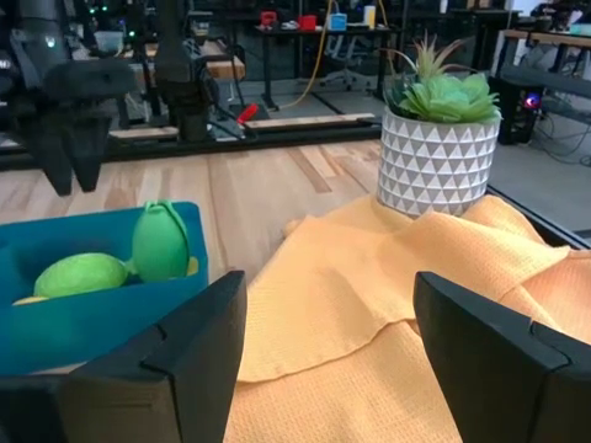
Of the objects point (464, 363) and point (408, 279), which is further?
point (408, 279)

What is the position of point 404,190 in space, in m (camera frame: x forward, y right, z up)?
(0.457, 0.125, 0.036)

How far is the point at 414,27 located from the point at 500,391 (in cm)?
497.0

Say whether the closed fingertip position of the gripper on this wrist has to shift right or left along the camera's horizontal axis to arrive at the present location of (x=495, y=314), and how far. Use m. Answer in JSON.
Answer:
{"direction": "right", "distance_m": 0.026}

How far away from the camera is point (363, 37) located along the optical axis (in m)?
4.613

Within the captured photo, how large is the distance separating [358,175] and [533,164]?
3.002 metres

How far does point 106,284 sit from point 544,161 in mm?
3510

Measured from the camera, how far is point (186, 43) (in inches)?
23.40

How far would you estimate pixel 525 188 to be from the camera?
2.670 m

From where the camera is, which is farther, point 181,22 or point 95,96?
point 181,22

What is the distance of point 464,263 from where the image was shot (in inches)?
13.67

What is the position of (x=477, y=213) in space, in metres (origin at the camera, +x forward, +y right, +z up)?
(0.410, 0.188, 0.008)

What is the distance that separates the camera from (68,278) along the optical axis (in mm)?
310

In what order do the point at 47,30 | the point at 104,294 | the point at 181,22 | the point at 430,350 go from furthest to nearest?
the point at 181,22 → the point at 47,30 → the point at 104,294 → the point at 430,350

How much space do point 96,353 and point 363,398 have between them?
0.192 m

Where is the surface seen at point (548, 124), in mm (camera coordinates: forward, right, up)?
(3821, 2462, 939)

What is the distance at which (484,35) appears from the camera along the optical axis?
4023mm

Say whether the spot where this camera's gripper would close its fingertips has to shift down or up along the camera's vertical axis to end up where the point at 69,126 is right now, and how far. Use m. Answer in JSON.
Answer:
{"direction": "up", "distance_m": 0.097}

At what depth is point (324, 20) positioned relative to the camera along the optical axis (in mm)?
4180

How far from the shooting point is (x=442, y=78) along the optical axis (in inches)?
16.86

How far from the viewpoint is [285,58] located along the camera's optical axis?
182.09 inches

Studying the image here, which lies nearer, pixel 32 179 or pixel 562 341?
pixel 562 341

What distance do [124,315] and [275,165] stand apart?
1.348ft

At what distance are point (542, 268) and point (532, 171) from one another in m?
3.038

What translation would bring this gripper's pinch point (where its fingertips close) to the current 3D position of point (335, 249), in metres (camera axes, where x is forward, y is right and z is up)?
(0.299, 0.028, -0.010)

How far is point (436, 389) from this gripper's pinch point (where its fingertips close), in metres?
0.210

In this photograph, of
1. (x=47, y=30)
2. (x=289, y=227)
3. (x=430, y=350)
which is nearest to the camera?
(x=430, y=350)
